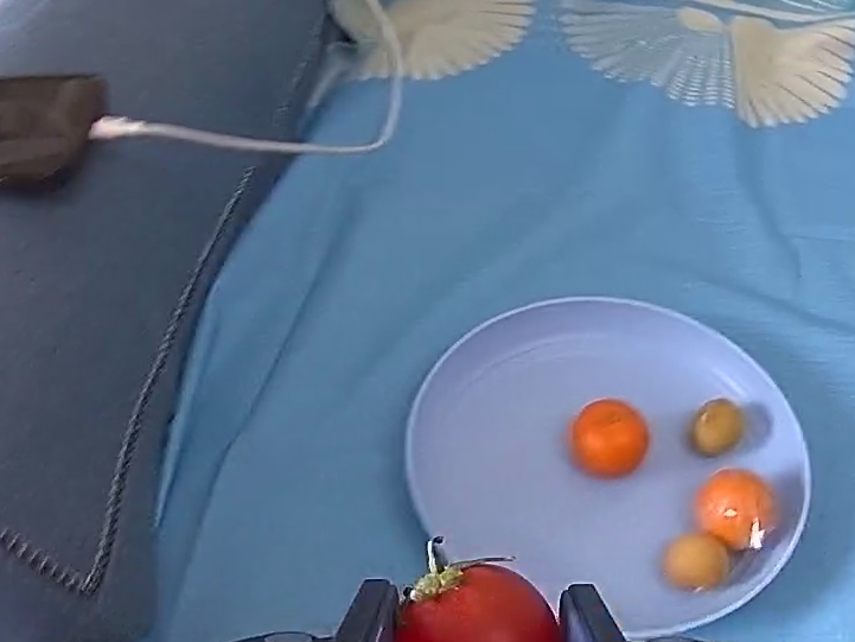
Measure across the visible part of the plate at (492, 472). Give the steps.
Actual span ~ 19.7 cm
Opposite edges: (428, 373), (797, 539)
Apparent span = sqrt((797 - 428)**2 + (539 - 373)**2) = 405 px
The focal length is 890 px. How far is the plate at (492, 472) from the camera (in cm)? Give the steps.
Distance from the camera = focal length * actual span / apparent span = 890 * 19.7 / 405 = 43.3 cm
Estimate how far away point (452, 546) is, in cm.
39.2
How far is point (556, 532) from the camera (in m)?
0.41
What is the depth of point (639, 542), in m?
0.41
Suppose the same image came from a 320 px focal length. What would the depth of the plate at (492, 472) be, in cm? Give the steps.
Distance from the camera = focal length * actual span / apparent span = 320 * 19.7 / 405 = 15.6 cm
